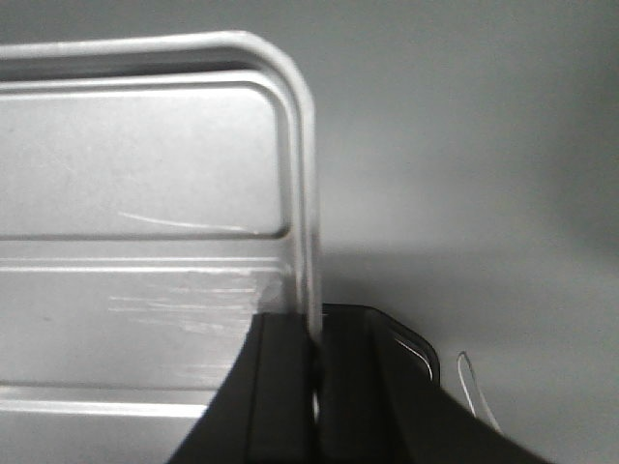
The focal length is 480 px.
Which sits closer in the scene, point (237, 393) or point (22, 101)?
point (237, 393)

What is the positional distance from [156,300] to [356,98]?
2.835 feet

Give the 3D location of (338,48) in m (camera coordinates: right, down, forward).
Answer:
(0.060, -0.336, 0.961)

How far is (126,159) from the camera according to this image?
133mm

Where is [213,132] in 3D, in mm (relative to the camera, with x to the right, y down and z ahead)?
(-23, -20, 117)

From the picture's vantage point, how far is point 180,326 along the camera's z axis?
15.1 centimetres

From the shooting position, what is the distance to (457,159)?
3.091ft

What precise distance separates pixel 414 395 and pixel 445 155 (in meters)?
0.914

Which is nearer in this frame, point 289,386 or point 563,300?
point 289,386

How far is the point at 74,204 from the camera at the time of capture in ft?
0.446

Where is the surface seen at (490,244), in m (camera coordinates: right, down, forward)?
(0.357, 0.055, 0.944)

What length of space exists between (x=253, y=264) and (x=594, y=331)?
1055 mm

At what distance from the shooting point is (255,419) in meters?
0.074

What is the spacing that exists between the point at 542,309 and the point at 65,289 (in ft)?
3.226

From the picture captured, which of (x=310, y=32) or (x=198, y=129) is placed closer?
(x=198, y=129)

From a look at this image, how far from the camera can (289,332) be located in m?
0.101

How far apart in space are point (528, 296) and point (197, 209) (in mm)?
956

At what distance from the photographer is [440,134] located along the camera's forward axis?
3.102 ft

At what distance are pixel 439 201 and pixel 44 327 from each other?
866 mm

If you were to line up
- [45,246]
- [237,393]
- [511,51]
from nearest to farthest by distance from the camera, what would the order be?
1. [237,393]
2. [45,246]
3. [511,51]

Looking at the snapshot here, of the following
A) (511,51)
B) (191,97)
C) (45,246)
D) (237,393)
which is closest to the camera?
(237,393)

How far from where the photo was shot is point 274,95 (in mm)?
112

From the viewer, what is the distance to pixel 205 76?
11.3 cm
